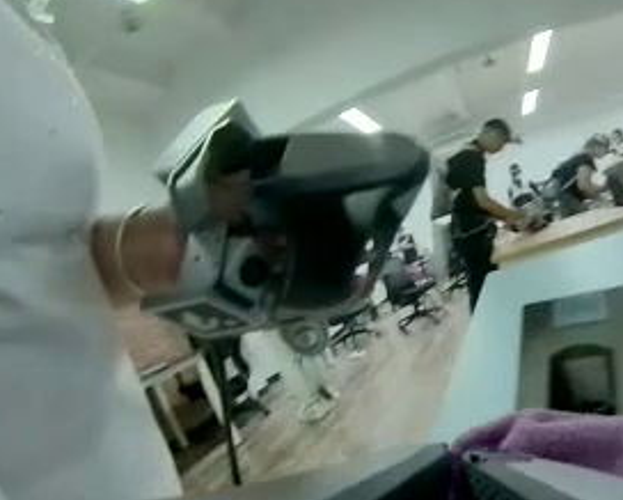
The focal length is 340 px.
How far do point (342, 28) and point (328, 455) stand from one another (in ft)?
9.72

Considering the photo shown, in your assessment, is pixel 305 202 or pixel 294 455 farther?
pixel 294 455

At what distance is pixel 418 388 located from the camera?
221.7cm

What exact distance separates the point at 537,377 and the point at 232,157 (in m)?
0.22

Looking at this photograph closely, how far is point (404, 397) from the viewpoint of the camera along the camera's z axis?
2.17 metres

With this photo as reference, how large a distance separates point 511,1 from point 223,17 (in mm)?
2388

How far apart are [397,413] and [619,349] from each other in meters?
2.16

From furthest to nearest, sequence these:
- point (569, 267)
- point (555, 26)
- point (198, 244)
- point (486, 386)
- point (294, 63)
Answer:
point (294, 63), point (555, 26), point (569, 267), point (486, 386), point (198, 244)

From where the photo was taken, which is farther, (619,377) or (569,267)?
(569,267)

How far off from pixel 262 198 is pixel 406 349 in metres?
3.36

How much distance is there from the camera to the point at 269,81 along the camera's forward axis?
2.91 m

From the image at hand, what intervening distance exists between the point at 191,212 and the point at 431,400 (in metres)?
2.14

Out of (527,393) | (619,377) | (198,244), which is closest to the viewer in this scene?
(619,377)

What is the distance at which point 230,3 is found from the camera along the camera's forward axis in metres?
2.88

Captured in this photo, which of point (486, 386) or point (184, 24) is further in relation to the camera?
point (184, 24)

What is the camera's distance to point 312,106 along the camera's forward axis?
2.75m

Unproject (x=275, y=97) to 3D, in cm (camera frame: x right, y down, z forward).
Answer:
(-34.3, -125.0, 289.9)

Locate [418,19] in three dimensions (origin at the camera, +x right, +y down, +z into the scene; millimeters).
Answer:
(650, -1714, 2227)

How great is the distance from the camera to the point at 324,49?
2.62 m

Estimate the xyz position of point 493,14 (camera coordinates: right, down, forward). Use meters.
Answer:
(1.133, -1.720, 1.958)

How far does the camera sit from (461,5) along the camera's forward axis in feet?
6.74

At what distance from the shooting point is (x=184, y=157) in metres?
0.24

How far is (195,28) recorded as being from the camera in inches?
117.53
